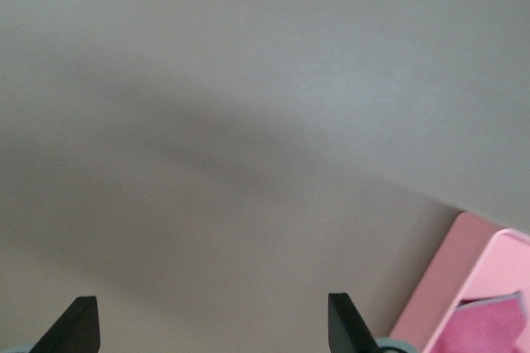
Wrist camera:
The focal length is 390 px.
Euclidean distance to the bin near (450,278) from fingertips: 39 cm
